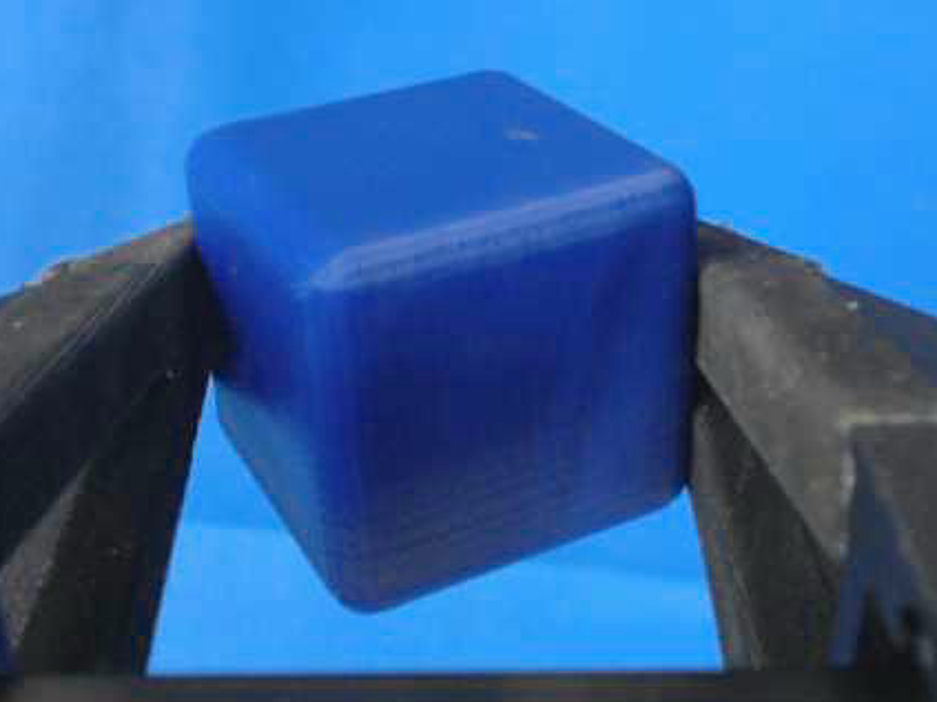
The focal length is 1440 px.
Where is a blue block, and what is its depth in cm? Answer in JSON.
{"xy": [450, 328], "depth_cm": 12.3}
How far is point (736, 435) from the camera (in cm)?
12.9
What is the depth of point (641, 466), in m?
0.136
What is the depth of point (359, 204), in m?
0.127
